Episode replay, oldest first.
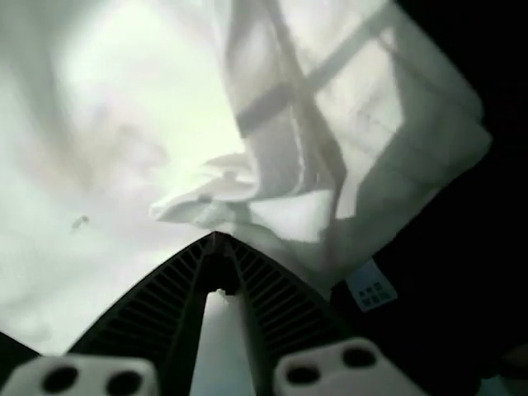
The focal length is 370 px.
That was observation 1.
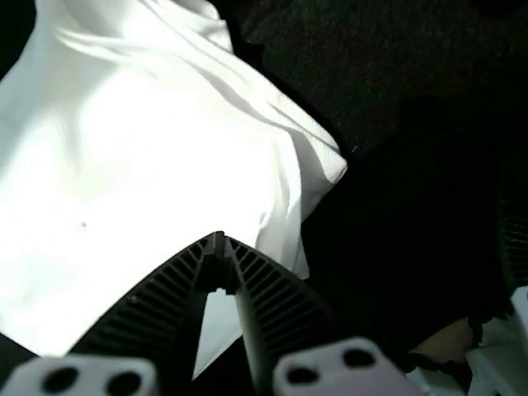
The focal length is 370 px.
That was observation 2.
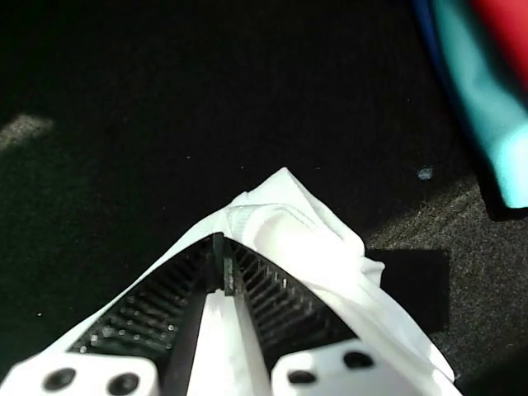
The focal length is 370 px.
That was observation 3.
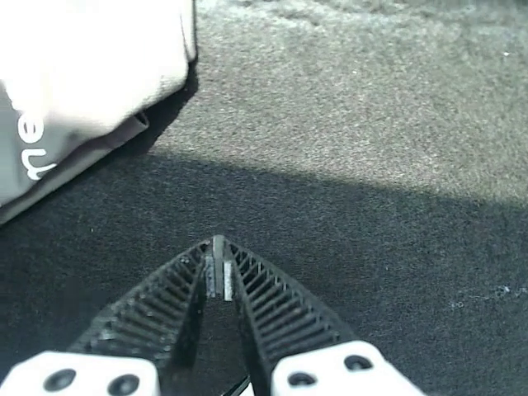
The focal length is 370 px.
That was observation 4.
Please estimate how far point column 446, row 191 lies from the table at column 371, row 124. about 52 millimetres
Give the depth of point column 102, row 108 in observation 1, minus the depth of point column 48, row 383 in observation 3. 55 millimetres
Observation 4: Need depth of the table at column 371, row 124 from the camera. about 176 millimetres
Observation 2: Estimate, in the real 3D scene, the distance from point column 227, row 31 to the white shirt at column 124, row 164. about 73 millimetres
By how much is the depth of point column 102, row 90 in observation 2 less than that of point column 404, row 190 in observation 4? 27 millimetres
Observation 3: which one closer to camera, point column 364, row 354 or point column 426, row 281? point column 364, row 354
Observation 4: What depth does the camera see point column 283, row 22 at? about 163 millimetres
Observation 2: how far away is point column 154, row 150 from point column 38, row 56 about 58 millimetres
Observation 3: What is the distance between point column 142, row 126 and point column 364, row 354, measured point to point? about 107 millimetres
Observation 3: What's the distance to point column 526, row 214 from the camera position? about 152 millimetres
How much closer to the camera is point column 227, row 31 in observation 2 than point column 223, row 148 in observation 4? 27 millimetres
